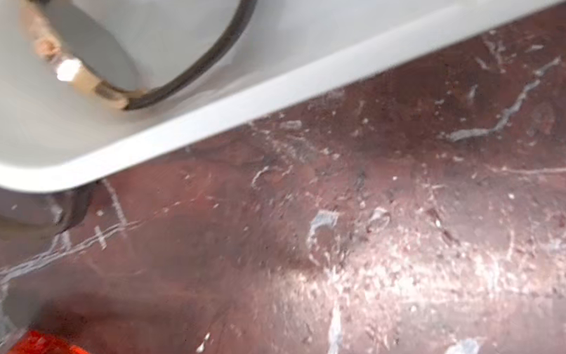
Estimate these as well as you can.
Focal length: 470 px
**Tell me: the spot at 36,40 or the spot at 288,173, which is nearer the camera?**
spot at 36,40

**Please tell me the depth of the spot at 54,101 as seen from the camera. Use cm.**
14.1

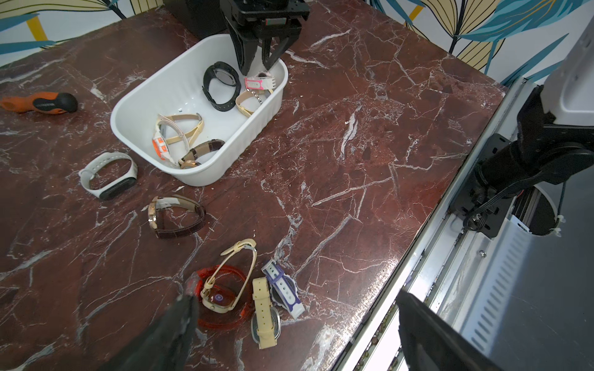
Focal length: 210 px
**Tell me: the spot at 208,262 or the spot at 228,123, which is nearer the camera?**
spot at 208,262

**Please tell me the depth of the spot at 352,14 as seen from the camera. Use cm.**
53.8

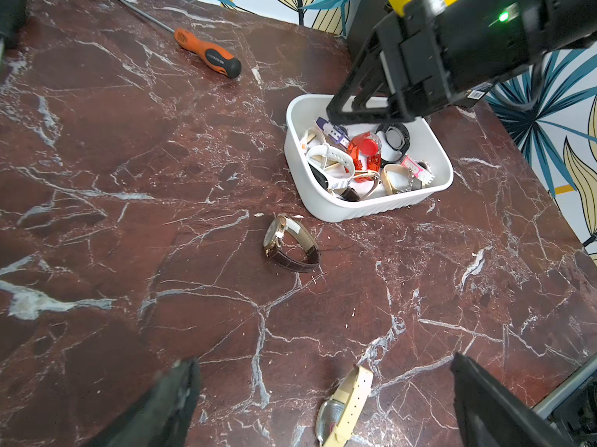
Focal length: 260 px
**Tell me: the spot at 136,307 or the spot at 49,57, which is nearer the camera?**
spot at 136,307

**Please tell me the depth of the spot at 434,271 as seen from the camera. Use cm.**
36.7

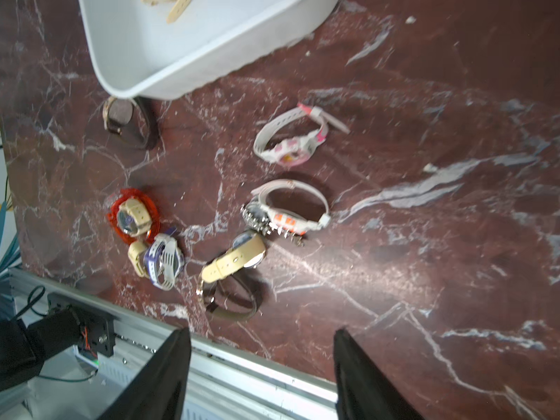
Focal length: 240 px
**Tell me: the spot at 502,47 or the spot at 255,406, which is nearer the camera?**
spot at 502,47

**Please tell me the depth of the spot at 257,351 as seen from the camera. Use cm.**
27.3

